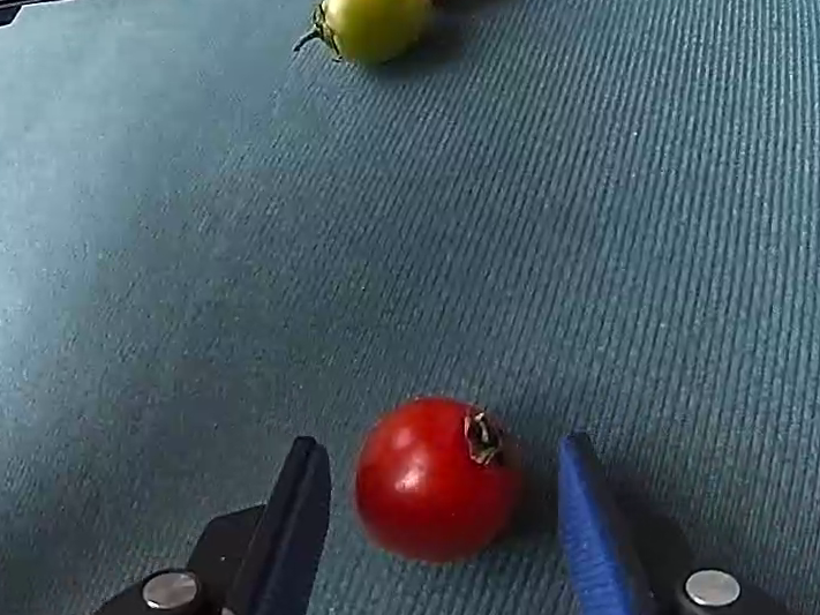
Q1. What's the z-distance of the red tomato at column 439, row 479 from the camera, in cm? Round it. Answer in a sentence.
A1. Relative to the camera, the red tomato at column 439, row 479 sits at a depth of 11 centimetres.

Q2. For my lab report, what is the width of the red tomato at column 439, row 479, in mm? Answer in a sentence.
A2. To grasp the red tomato at column 439, row 479, the gripper must open about 28 millimetres.

